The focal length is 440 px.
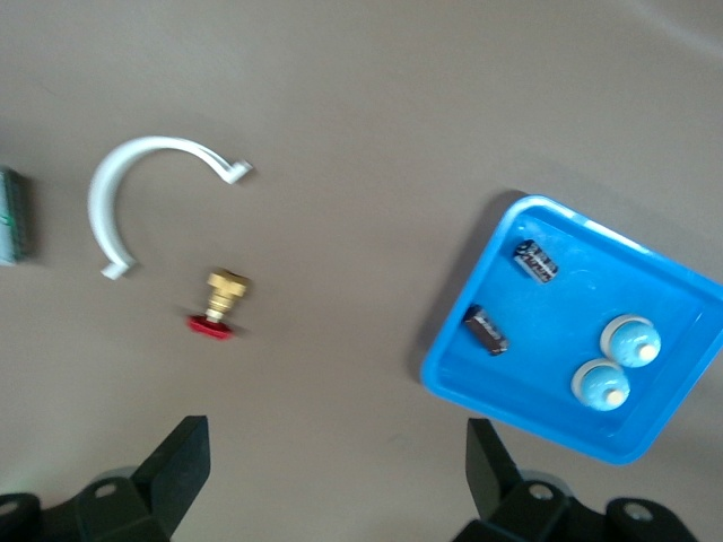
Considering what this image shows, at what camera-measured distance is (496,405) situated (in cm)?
54.9

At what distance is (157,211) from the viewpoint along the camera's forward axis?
1.587ft

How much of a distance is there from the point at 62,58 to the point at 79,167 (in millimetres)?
107

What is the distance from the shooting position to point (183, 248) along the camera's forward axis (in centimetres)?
49.7

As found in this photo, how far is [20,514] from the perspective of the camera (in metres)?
0.095

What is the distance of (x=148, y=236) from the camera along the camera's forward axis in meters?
0.491

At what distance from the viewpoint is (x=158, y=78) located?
447 millimetres

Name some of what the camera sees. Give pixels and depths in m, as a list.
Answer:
- tray (542, 374): 0.564 m
- bells (599, 385): 0.529 m
- capacitors (486, 330): 0.513 m

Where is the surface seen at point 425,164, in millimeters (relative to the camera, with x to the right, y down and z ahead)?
(67, -124, 485)

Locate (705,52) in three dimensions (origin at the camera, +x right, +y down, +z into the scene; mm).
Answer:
(366, -240, 468)

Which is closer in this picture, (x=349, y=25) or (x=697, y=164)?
(x=349, y=25)

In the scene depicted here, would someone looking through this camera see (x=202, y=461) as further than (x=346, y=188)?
No

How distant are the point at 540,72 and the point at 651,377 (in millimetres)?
413

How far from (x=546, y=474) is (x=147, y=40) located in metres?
0.723

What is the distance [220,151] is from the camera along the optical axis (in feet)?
1.542

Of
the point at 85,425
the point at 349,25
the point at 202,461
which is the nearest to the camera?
the point at 202,461

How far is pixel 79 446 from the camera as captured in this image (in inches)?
22.08

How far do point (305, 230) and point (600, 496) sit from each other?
567mm
